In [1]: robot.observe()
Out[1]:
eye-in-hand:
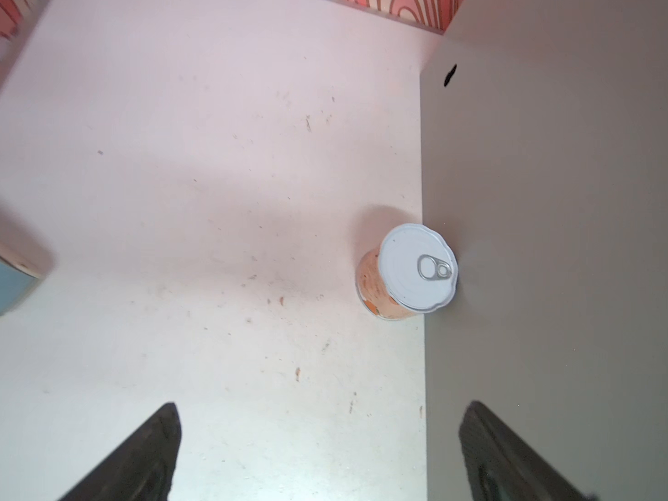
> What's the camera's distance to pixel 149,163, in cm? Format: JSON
{"value_cm": 30.2}
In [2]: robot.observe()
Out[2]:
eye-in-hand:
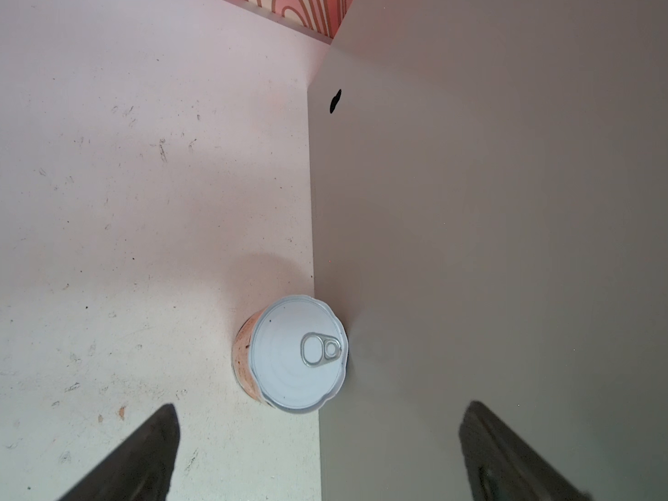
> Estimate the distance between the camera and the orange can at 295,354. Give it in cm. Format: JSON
{"value_cm": 21.2}
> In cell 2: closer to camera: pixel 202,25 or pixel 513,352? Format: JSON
{"value": "pixel 513,352"}
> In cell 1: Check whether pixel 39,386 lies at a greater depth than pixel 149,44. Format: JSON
{"value": false}
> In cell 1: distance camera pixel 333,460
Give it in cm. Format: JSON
{"value_cm": 26.5}
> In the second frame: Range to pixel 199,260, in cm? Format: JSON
{"value_cm": 25.8}
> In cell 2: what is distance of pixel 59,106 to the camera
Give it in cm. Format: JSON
{"value_cm": 24.1}
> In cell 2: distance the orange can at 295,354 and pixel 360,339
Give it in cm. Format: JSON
{"value_cm": 4.9}
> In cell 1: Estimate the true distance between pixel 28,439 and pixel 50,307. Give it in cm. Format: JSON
{"value_cm": 9.2}
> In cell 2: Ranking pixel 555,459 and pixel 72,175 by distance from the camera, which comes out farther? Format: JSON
{"value": "pixel 72,175"}
